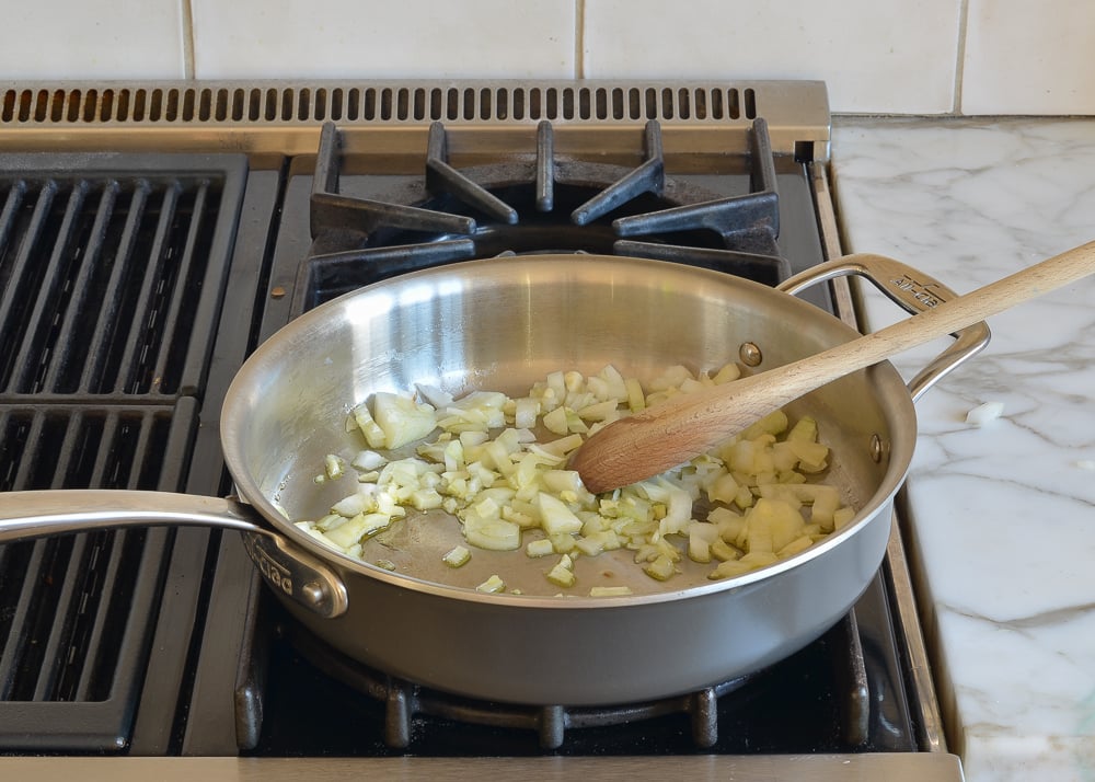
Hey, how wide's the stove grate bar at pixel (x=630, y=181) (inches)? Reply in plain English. The stove grate bar at pixel (x=630, y=181) has a width of 0.5 in.
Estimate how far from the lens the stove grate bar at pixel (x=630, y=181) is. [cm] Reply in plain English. From where the picture was taken, the stove grate bar at pixel (x=630, y=181) is about 96.2 cm away.
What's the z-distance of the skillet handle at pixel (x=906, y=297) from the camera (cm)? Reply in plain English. The skillet handle at pixel (x=906, y=297) lies at roughly 81.3 cm from the camera.
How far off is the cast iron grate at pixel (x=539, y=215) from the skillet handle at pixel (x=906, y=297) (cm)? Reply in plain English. Measured point to point, the skillet handle at pixel (x=906, y=297) and the cast iron grate at pixel (x=539, y=215) are 24.2 cm apart.
